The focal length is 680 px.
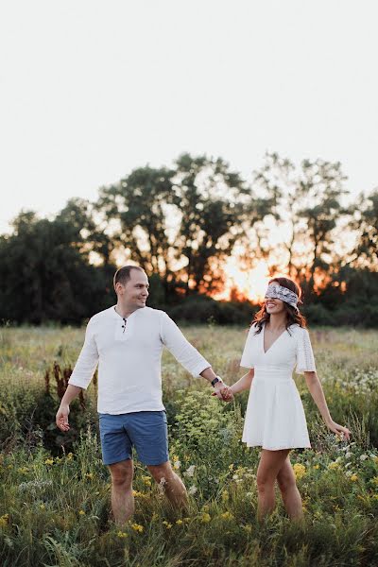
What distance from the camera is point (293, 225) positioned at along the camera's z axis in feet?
142

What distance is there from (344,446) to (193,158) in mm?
41466

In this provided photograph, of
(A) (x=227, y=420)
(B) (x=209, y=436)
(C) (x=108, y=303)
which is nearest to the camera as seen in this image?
(B) (x=209, y=436)

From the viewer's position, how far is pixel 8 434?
7168mm

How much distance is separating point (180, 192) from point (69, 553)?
4251cm

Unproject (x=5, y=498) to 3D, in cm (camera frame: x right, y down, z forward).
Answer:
(-135, 158, 497)

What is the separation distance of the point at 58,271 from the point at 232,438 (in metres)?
31.9

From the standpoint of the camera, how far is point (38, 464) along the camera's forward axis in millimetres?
5836

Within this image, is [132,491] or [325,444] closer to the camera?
[132,491]

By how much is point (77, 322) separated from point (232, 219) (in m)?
13.1

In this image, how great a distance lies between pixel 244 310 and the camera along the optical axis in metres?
40.2

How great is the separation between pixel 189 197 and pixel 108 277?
33.8 feet

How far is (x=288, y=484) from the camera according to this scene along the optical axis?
185 inches

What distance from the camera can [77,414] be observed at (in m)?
7.43

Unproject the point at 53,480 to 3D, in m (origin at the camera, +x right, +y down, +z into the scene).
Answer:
(-1.11, 1.62, 5.56)

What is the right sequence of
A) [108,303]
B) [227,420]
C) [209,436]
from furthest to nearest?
[108,303] > [227,420] > [209,436]

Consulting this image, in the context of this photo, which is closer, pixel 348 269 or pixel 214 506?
pixel 214 506

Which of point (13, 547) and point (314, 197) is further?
point (314, 197)

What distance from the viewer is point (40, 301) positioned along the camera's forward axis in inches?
1459

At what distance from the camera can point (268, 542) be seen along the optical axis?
4324 mm

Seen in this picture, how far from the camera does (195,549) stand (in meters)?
4.22

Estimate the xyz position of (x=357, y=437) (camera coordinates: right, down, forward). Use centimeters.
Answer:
(182, 166, 732)

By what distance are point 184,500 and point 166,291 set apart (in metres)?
38.5
